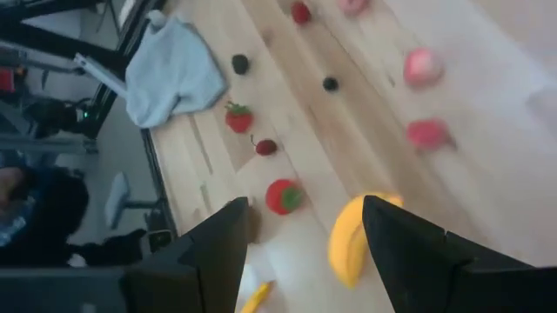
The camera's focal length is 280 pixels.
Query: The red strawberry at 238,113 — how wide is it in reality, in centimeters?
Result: It's about 3.5 cm across.
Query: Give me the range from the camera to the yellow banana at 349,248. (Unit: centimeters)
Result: 24.6 cm.
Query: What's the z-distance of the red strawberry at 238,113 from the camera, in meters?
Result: Looks like 0.363 m.
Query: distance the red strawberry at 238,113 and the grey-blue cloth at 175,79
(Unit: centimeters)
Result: ~19.6 cm
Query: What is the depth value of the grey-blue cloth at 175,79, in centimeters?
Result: The grey-blue cloth at 175,79 sits about 48.8 cm away.
